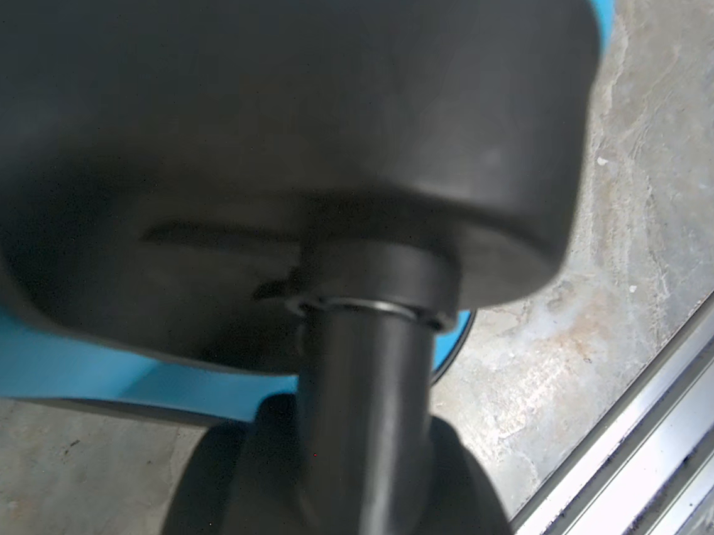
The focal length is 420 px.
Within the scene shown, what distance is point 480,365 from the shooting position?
26.5 cm

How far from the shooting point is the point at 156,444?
0.760 ft

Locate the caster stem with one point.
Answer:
(357, 408)

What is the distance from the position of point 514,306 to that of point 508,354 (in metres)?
0.03

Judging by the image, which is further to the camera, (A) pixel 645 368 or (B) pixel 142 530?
(A) pixel 645 368

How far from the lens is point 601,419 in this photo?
0.27m

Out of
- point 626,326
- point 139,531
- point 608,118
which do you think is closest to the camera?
point 139,531

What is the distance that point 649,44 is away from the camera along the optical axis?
33.1cm

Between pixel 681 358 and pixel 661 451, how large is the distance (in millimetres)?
55

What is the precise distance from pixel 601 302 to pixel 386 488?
10.91 inches

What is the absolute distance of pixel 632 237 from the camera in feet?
0.97

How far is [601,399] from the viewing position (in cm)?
27.0

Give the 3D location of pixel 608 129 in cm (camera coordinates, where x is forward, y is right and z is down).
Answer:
(31.1, 17.4, -9.1)

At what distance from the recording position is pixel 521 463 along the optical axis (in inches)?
10.09

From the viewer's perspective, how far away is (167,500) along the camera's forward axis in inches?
8.93

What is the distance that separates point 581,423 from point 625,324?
66 mm

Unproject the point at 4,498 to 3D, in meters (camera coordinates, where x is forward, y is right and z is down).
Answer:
(0.217, -0.192, 0.117)

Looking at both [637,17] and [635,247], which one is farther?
[637,17]
